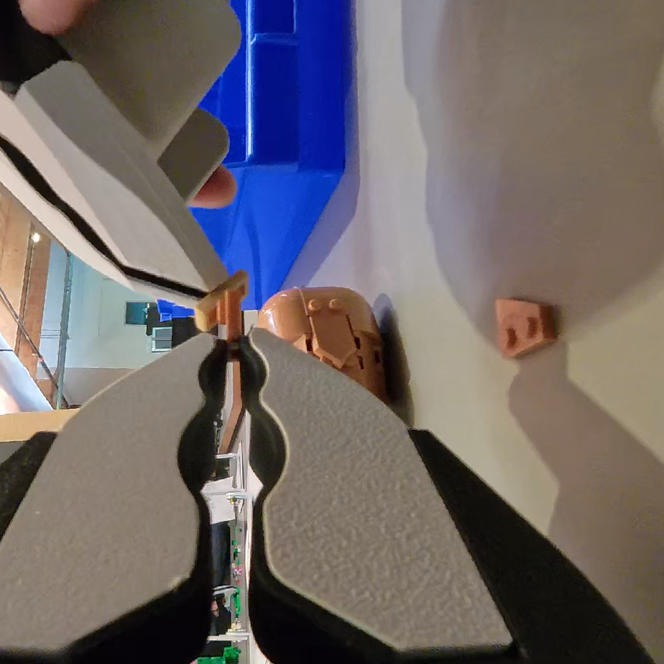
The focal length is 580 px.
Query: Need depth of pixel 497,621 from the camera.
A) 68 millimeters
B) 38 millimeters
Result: A
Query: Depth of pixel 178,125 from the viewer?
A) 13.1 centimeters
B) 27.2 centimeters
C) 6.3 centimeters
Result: A
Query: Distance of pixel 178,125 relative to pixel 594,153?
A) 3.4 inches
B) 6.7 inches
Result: A
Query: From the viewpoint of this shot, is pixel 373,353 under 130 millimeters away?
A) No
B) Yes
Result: A
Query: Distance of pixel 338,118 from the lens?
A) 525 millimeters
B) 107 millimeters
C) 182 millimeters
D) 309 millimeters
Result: D
